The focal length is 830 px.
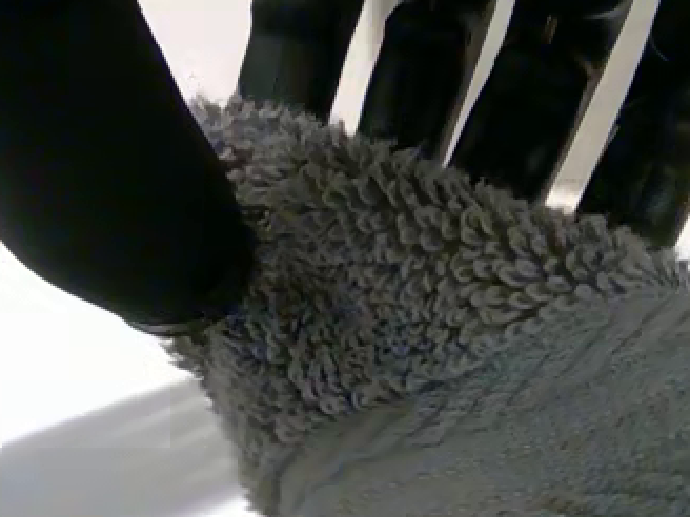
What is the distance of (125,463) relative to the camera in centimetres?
28.7

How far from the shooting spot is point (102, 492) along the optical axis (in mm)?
269

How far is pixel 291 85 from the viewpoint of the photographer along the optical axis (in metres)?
0.144

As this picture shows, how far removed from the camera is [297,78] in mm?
144

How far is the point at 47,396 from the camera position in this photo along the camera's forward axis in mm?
349

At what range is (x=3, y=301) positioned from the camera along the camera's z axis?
0.476 metres
